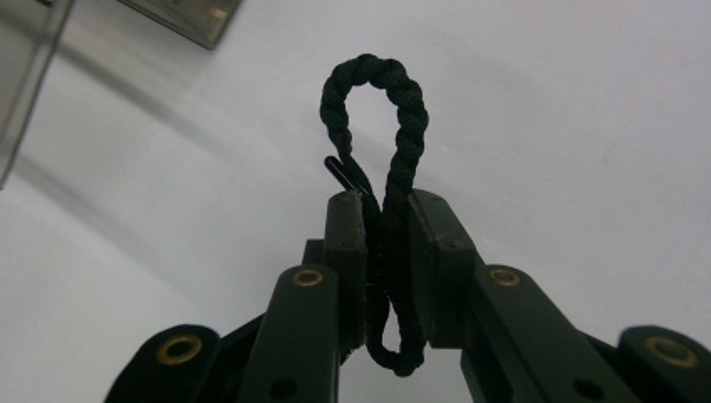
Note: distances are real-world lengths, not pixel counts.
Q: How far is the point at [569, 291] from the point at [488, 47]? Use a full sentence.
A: The distance separating the point at [569, 291] and the point at [488, 47] is roughly 11.4 cm.
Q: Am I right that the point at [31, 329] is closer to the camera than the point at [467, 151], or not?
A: No.
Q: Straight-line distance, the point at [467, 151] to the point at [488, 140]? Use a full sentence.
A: distance from the point at [467, 151] to the point at [488, 140] is roughly 1.1 cm
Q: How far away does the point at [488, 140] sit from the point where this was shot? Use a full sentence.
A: The point at [488, 140] appears at a camera distance of 16.4 cm.
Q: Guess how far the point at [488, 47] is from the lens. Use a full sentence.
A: The point at [488, 47] has a depth from the camera of 16.5 cm.
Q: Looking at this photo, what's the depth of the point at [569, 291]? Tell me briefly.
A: The point at [569, 291] sits 15.8 cm from the camera.
